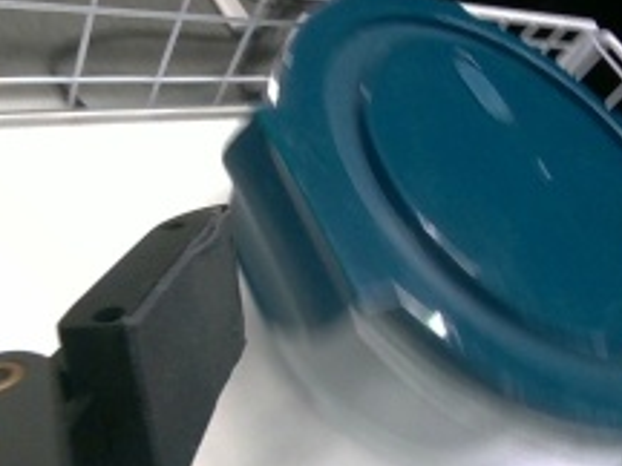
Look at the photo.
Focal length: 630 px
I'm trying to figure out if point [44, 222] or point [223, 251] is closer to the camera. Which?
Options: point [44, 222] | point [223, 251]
point [223, 251]
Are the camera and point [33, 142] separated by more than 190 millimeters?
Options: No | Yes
Yes
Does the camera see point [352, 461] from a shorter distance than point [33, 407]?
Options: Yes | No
No
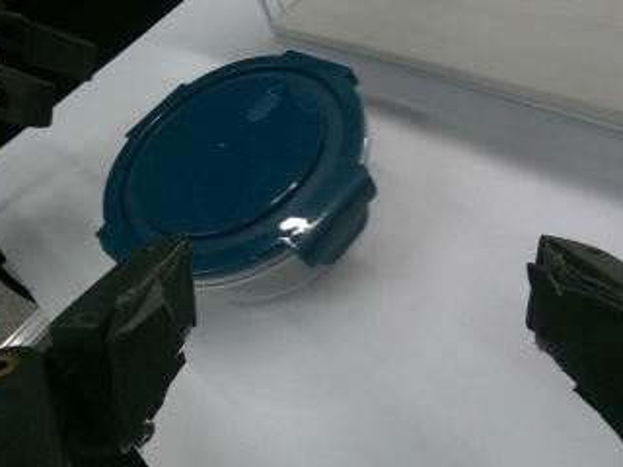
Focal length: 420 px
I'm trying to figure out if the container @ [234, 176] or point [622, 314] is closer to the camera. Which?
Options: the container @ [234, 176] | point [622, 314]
point [622, 314]
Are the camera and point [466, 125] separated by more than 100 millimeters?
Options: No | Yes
Yes
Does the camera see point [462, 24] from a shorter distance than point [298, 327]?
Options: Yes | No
No
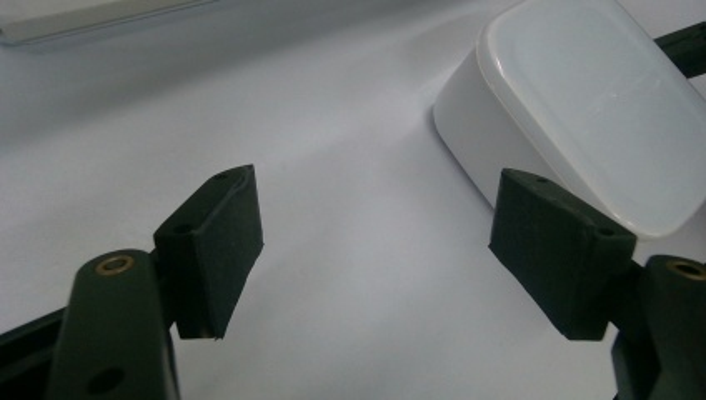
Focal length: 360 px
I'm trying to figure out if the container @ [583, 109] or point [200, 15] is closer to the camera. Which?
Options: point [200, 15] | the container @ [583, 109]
the container @ [583, 109]
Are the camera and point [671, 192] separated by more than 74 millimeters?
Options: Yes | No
Yes
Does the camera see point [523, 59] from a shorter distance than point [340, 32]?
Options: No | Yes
Yes
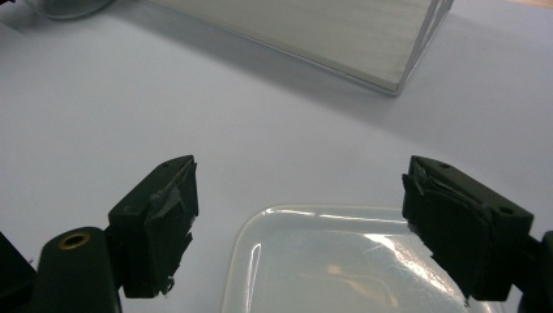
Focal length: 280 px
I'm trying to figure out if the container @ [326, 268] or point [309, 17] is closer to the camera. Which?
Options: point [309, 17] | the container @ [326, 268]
the container @ [326, 268]
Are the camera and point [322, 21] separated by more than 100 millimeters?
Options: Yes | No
Yes
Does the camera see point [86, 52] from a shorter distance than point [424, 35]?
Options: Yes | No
No
